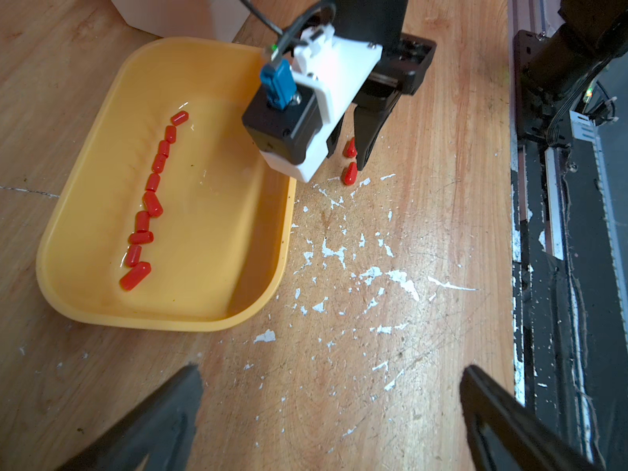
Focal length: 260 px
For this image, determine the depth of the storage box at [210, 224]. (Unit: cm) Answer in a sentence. From where the picture was taken, the storage box at [210, 224] is about 26.2 centimetres away.
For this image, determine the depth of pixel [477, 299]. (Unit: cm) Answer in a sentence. From where the picture was taken, pixel [477, 299] is about 25.5 centimetres away.
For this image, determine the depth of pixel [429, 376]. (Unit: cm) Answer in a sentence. From where the picture was taken, pixel [429, 376] is about 23.0 centimetres away.
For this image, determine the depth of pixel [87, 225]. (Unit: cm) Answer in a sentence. From where the picture was taken, pixel [87, 225] is about 22.1 centimetres away.
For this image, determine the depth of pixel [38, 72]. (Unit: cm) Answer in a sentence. From where the picture was taken, pixel [38, 72] is about 31.0 centimetres away.
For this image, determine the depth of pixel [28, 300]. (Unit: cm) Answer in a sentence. From where the picture was taken, pixel [28, 300] is about 23.3 centimetres away.
